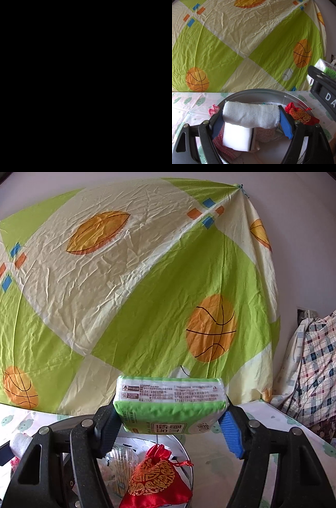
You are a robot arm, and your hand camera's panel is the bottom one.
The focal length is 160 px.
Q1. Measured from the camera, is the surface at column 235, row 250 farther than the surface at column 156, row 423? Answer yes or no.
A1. Yes.

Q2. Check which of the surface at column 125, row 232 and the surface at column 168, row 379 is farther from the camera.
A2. surface at column 125, row 232

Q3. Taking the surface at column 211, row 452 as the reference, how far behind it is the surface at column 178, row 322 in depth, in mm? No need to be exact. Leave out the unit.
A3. 131

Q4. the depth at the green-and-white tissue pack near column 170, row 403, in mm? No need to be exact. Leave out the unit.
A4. 83

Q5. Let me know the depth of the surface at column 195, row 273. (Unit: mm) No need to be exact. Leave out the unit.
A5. 356

